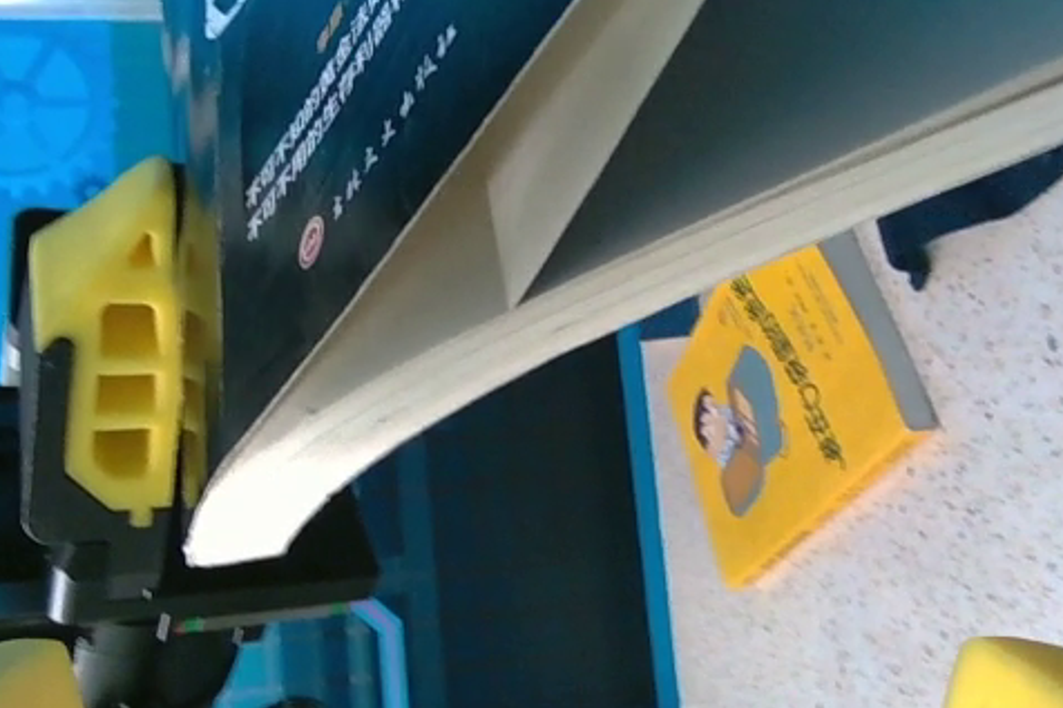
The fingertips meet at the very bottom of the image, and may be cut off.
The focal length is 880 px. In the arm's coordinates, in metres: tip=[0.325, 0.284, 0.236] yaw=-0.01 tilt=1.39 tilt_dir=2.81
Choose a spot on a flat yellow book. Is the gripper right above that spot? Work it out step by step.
Flat yellow book: pixel (796, 400)
Going straight down, the gripper lands: right of the image
Gap right in the image ≈ -0.311 m
Gap up in the image ≈ -0.036 m
Image right, in the arm's axes = (cos(yaw), sin(yaw)) = (cos(-0.01), sin(-0.01)) = (1.000, -0.010)
Image up, in the arm's axes = (-sin(yaw), cos(yaw)) = (0.010, 1.000)
Move = gap right × image right + gap up × image up = -0.311 × (1.000, -0.010) + (-0.036) × (0.010, 1.000) = (-0.311, -0.033) m
Target = tip + move = (0.325, 0.284) + (-0.311, -0.033) = (0.014, 0.251) m
Distance to move = √((-0.311)² + (-0.033)²) = 0.313 m
Lined up (within 0.02 m)? 0.313 ≥ 0.02, so no
